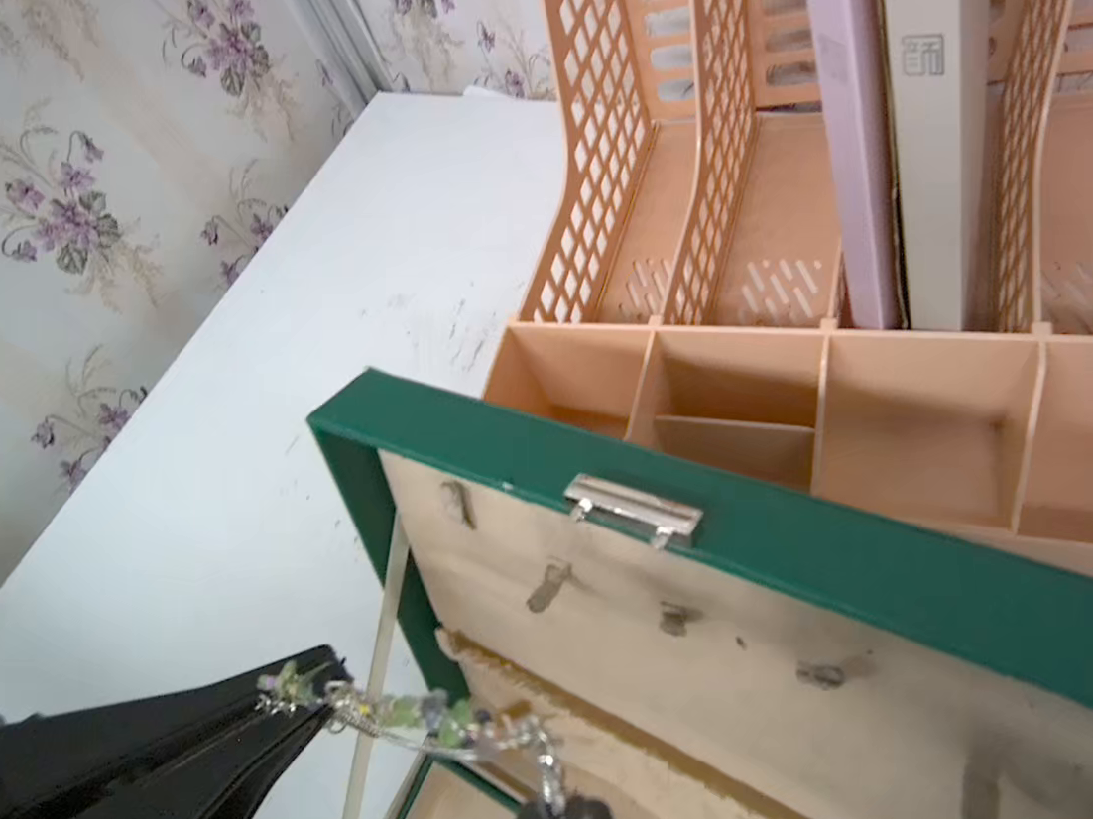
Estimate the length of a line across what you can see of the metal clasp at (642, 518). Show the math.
True size ≈ 3.1 cm
Edges: (564, 494), (693, 534)
Size in pixels = sqrt((693 - 564)^2 + (534 - 494)^2) = 135 px
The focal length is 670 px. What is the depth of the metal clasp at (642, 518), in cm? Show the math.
Depth = focal length * true size / size in pixels = 670 * 3.1 / 135 = 15.4 cm
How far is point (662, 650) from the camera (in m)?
0.20
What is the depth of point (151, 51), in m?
0.57
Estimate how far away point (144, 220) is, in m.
0.60
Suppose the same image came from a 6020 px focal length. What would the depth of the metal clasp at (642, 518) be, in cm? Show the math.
Depth = focal length * true size / size in pixels = 6020 * 3.1 / 135 = 138.2 cm
